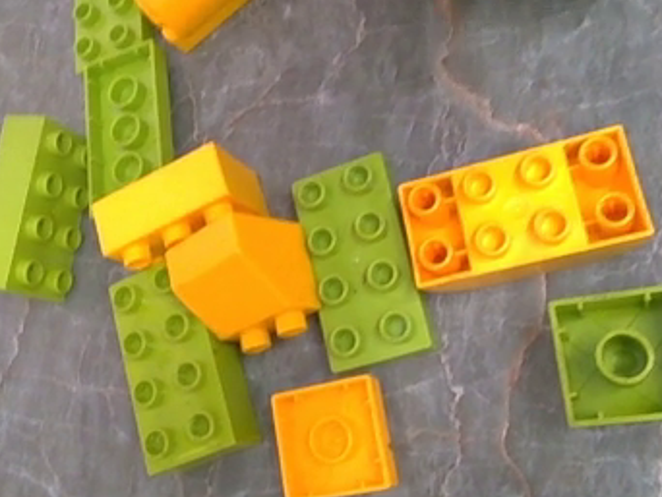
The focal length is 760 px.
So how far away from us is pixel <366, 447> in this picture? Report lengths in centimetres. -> 22.1 cm
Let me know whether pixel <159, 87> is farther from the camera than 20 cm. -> yep
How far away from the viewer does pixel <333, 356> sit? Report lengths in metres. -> 0.230 m
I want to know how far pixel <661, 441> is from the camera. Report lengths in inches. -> 8.1 in
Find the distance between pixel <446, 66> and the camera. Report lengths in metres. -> 0.249 m
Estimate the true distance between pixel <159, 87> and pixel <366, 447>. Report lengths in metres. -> 0.146 m
